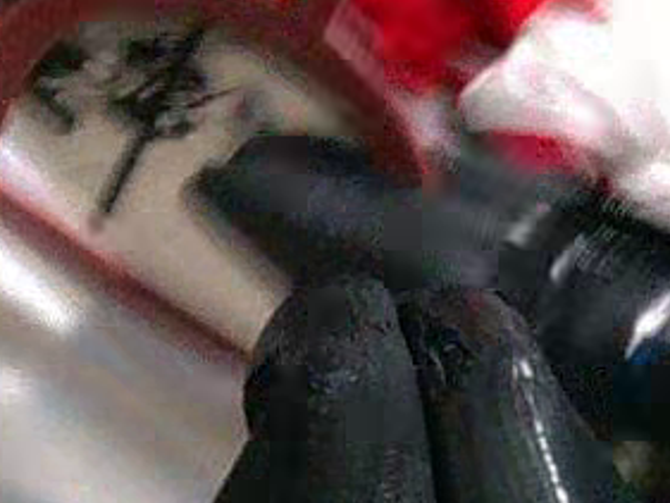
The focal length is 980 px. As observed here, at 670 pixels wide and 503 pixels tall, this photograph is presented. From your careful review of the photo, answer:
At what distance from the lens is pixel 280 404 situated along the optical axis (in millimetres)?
69

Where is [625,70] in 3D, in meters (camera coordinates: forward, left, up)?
(0.663, -0.200, 0.123)

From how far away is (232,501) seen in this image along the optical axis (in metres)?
0.07

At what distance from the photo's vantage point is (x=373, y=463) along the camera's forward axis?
0.207ft

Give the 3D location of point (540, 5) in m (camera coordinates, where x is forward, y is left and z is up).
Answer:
(0.710, -0.151, 0.179)

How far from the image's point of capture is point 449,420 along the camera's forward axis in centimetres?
7.1

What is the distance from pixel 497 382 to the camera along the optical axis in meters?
0.07

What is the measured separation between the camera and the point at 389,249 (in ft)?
0.43

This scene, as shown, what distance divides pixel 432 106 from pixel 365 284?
0.60 meters

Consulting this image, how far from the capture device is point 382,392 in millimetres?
69

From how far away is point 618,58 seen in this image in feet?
2.18

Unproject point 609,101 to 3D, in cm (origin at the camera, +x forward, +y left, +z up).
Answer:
(65.5, -18.6, 10.1)

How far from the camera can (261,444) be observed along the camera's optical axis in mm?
67
